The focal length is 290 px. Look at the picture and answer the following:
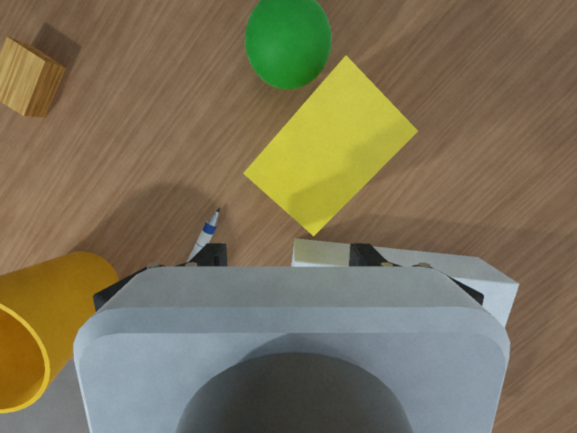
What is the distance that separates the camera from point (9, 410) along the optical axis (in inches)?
7.54

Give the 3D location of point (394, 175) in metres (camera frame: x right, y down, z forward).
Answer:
(0.088, -0.034, 0.243)

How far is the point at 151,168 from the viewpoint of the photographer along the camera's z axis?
24.6 cm

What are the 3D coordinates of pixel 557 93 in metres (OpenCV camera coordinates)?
(0.206, -0.094, 0.225)

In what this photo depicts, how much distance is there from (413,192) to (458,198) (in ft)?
0.126

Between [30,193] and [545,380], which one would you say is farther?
[545,380]

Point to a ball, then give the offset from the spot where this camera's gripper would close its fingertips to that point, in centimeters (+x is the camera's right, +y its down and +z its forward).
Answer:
[288, 41], offset (0.0, -12.3, 1.8)

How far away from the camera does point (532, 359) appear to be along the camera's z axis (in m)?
0.286

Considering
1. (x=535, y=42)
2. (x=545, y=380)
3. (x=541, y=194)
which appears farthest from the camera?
(x=545, y=380)

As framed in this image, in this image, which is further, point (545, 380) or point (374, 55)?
point (545, 380)

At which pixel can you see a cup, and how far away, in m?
(50, 318), 0.188 m

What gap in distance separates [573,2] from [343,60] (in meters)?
0.196

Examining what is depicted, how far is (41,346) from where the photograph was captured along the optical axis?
17.8cm

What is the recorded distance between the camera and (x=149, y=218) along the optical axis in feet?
0.846

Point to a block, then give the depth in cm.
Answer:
(330,147), 16.5 cm

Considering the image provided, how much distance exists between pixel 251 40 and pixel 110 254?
0.716ft

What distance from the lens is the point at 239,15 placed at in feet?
0.709

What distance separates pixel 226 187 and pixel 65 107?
14.2 cm

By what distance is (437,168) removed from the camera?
24.1cm

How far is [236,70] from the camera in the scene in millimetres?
226
